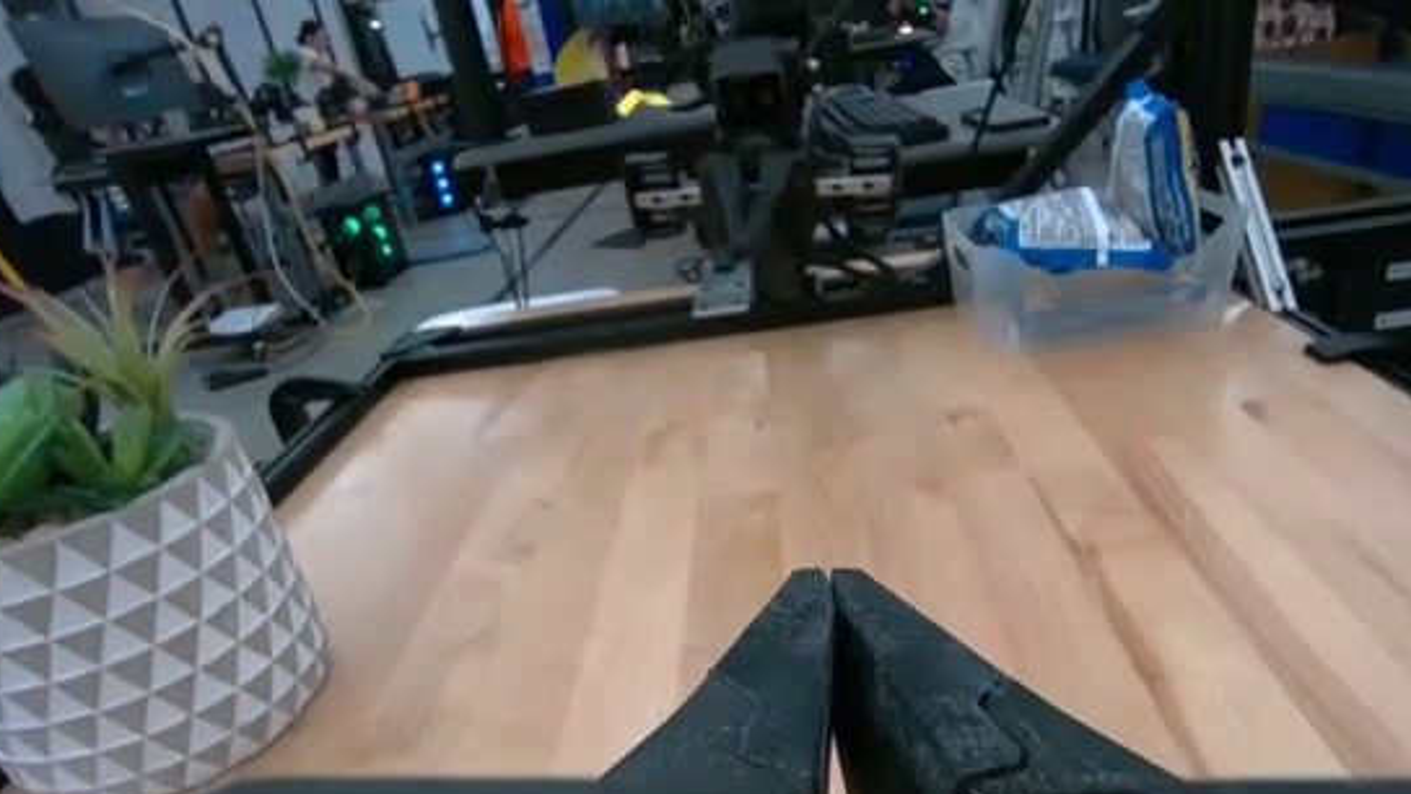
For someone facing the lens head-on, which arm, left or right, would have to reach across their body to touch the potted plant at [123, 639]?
left

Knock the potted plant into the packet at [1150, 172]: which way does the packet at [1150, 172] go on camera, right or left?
right

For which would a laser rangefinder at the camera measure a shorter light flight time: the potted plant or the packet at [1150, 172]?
the potted plant

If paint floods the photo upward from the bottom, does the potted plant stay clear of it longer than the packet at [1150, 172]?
no

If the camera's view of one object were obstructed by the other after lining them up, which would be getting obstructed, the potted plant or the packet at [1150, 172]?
the packet

